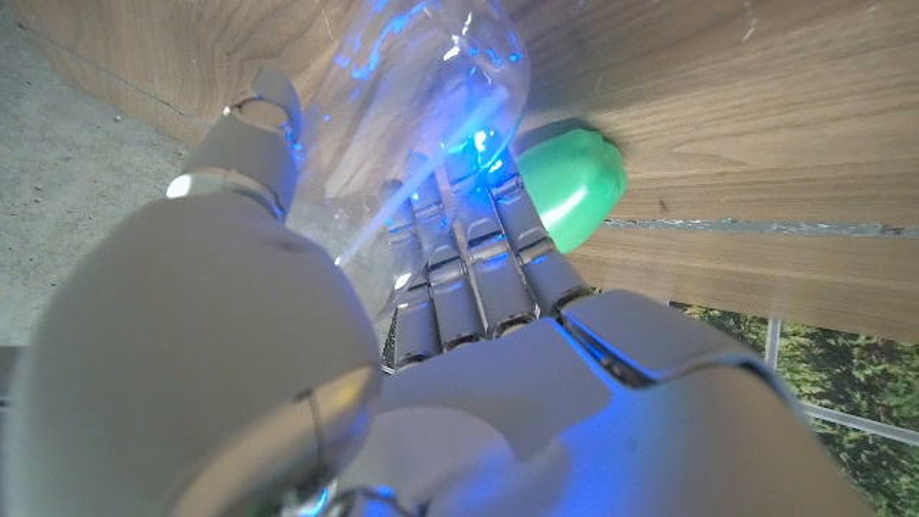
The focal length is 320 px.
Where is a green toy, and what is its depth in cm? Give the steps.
Position in the image: (572, 171)
Opposite edges: (556, 137), (599, 224)
Size in pixels = sqrt((599 - 556)^2 + (224 - 137)^2) = 97 px
True size: about 5.7 cm
Depth = focal length * true size / size in pixels = 320 * 5.7 / 97 = 18.8 cm
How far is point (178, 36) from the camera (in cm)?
27.1
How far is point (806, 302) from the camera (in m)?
0.322
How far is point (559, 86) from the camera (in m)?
0.176
